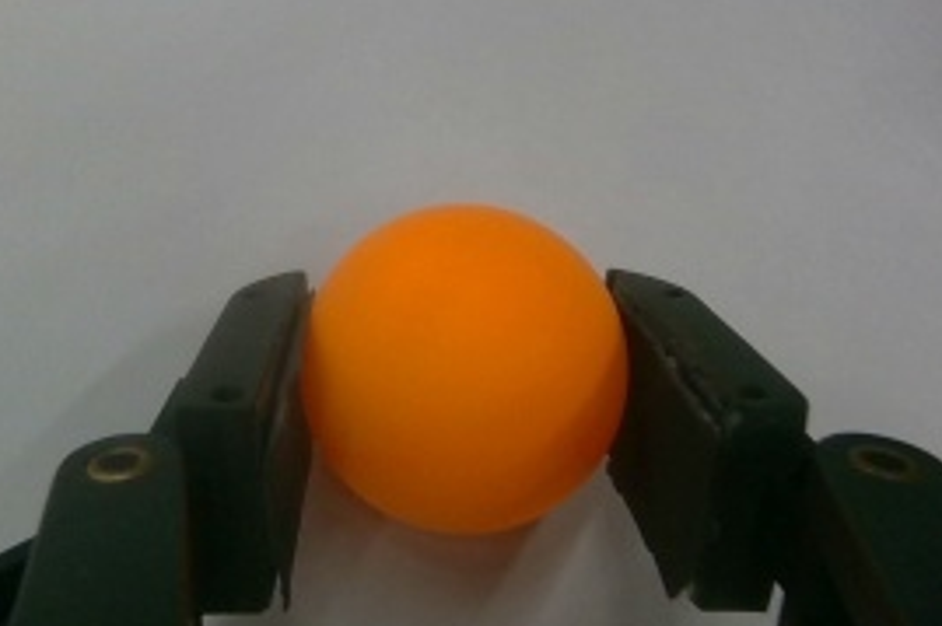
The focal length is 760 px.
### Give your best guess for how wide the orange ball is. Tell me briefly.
The width of the orange ball is 3 cm.

